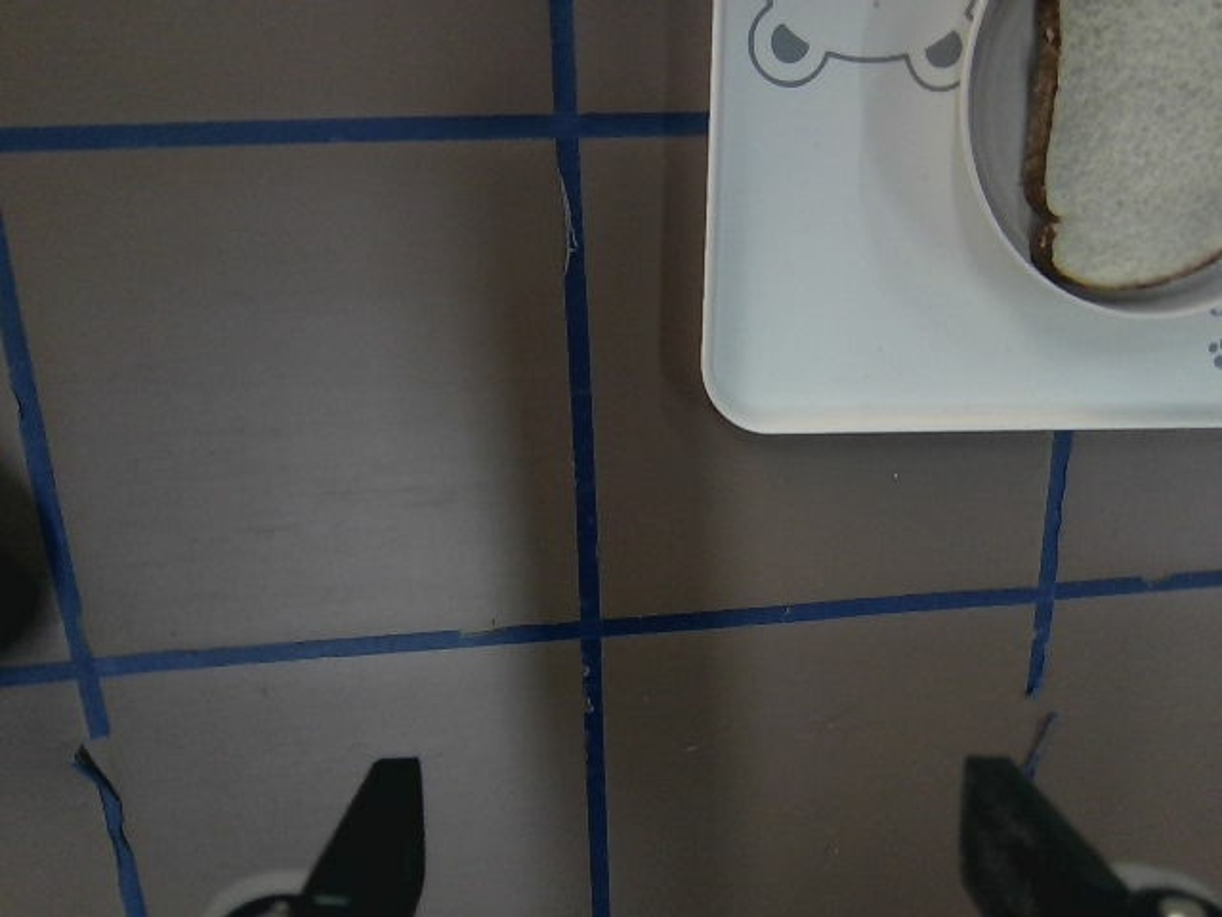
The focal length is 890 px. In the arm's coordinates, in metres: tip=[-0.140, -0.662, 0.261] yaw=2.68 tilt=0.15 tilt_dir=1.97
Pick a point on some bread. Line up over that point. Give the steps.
Bread: at (1121, 167)
Where the gripper would land: (581, 466)
Gap right in the image: about 0.229 m
Gap up in the image: about 0.130 m
Image right, in the arm's axes = (cos(yaw), sin(yaw)) = (cos(2.68), sin(2.68)) = (-0.895, 0.445)
Image up, in the arm's axes = (-sin(yaw), cos(yaw)) = (-0.445, -0.895)
Move = gap right * image right + gap up * image up = 0.229 * (-0.895, 0.445) + 0.130 * (-0.445, -0.895) = (-0.263, -0.014) m
Goal = tip + move = (-0.140, -0.662) + (-0.263, -0.014) = (-0.403, -0.676) m
Length of the move = sqrt((-0.263)^2 + (-0.014)^2) = 0.263 m
Already lined up (within 0.02 m)? 0.263 >= 0.02, so no
